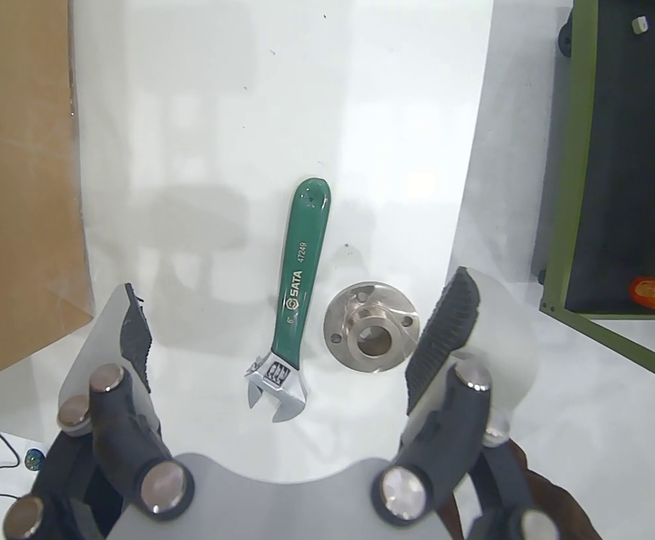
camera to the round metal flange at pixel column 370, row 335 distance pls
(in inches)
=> It's roughly 7.0 inches from the lens.
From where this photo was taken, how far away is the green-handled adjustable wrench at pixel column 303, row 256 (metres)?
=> Close to 0.180 metres.
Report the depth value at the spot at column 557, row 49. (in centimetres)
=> Roughly 70.1 centimetres from the viewpoint.
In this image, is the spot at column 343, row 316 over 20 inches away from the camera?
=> No.
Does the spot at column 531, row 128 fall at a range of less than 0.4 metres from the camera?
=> No.
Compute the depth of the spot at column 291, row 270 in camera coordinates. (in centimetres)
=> Depth: 18.2 centimetres.
